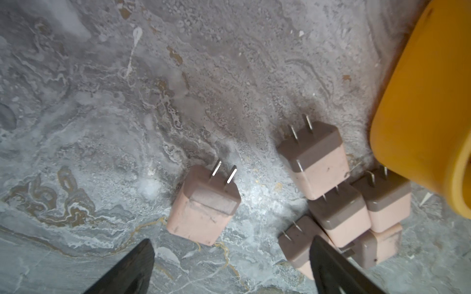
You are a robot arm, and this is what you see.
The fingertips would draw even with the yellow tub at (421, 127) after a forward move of 4.1 cm.
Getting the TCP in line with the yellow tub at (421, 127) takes 12.5 cm right and 5.2 cm up.
